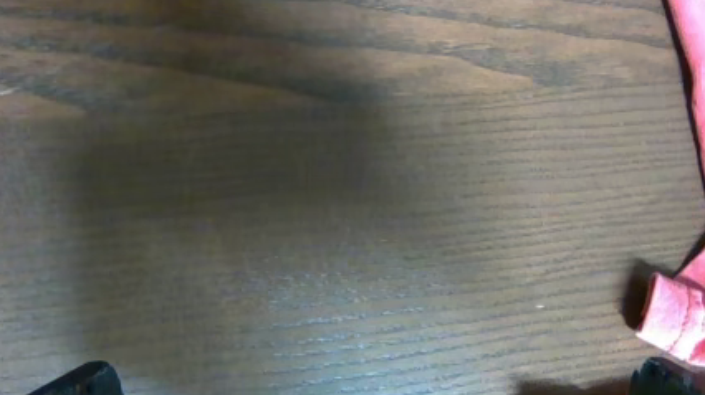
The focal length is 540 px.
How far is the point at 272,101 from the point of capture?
19.0 centimetres

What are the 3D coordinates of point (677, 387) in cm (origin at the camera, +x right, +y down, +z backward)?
(5.0, 3.0, -8.0)

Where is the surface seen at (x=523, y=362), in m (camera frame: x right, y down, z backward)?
(0.062, 0.060, -0.191)

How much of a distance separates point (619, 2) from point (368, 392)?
0.610ft

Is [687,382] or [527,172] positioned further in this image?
[527,172]

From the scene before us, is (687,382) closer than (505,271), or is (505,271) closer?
(687,382)

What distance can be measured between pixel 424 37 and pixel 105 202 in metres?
0.13

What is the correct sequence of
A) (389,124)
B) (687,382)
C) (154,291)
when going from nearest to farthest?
(687,382) → (154,291) → (389,124)

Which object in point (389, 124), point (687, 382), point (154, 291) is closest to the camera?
point (687, 382)

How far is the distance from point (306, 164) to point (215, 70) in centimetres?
4.5

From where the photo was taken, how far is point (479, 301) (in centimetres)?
19.2

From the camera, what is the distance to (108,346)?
171 millimetres

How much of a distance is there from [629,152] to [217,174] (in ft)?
0.52

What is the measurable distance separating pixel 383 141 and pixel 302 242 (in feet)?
0.15

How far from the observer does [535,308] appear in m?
0.20

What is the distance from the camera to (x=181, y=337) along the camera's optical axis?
0.573ft

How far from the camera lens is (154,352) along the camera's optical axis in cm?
17.3

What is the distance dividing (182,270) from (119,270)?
0.76 inches

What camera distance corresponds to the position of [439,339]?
7.39 inches

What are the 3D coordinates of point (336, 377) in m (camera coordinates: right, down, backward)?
(-0.005, 0.061, -0.181)

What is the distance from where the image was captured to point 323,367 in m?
0.18

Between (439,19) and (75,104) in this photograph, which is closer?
(75,104)

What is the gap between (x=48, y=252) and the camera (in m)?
0.17
